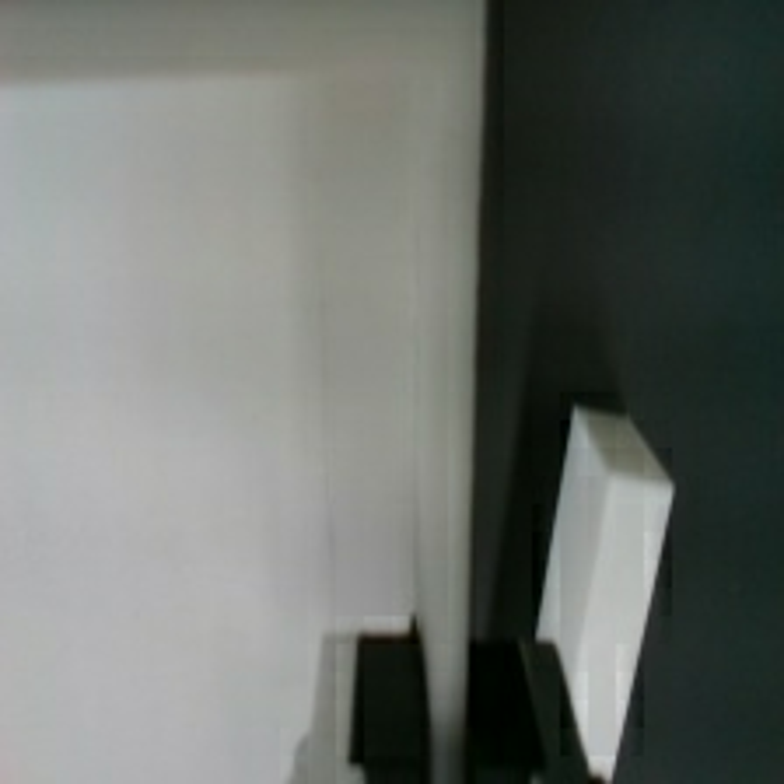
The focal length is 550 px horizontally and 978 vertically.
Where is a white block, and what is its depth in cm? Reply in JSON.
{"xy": [617, 495], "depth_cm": 16.8}
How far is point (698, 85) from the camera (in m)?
0.173
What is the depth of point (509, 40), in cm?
16.6
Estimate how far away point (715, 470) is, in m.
0.204
